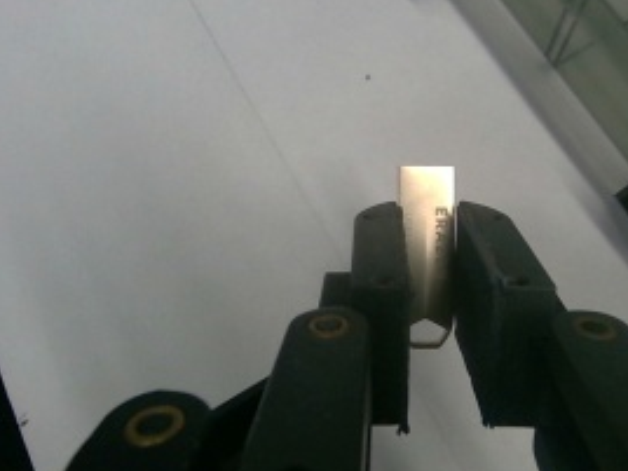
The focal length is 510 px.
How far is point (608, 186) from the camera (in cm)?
15.3
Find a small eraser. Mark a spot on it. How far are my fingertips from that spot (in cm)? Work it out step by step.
Where the fingertips would meet: pixel (421, 251), depth ≈ 11.2 cm
Small eraser: pixel (427, 223), depth ≈ 10.4 cm
Forward = object depth - fingertip depth = 10.4 - 11.2 = -0.8 cm
Right of the fingertips ≈ 0.1 cm
Down from the fingertips ≈ -0.6 cm
Distance = √(forward² + right² + down²) = √((-0.8)² + 0.1² + (-0.6)²) = 1.0 cm
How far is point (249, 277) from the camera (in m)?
0.16
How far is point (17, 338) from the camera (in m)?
0.16
